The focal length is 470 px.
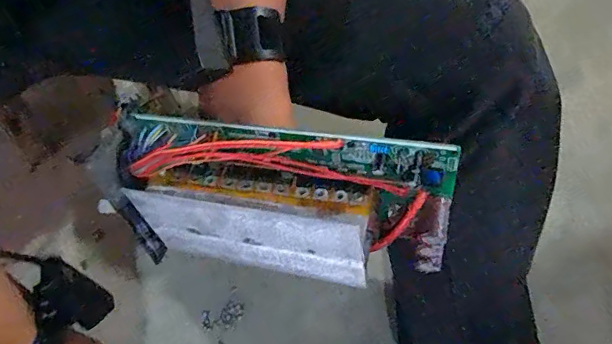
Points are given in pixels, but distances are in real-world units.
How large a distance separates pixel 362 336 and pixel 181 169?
1.197ft

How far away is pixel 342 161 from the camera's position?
0.277 metres

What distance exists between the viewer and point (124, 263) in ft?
2.030

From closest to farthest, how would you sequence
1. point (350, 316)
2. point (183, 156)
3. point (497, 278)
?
point (183, 156)
point (497, 278)
point (350, 316)

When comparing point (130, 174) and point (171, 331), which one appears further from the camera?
point (171, 331)

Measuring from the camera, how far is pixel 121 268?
2.022 feet

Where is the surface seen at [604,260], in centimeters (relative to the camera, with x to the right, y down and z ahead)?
(40.7, 12.1, 63.8)

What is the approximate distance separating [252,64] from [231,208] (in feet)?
0.338

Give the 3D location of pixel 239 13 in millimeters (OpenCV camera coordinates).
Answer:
(-45, -107, 316)

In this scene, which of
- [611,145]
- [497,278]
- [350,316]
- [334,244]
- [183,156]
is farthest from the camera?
[611,145]

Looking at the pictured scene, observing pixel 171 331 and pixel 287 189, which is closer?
pixel 287 189

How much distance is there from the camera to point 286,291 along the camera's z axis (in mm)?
588

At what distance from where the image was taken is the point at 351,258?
0.909 feet

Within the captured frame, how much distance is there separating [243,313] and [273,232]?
349mm

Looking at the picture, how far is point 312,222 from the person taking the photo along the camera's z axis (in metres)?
0.258

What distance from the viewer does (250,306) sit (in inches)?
23.30

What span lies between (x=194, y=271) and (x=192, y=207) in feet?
1.160

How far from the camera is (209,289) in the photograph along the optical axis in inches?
23.70

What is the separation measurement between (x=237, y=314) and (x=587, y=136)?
0.559 metres

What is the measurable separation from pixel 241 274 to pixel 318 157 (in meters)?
0.359

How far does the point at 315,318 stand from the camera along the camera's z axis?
0.585m

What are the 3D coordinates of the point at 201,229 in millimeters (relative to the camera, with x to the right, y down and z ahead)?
(-68, 38, 304)
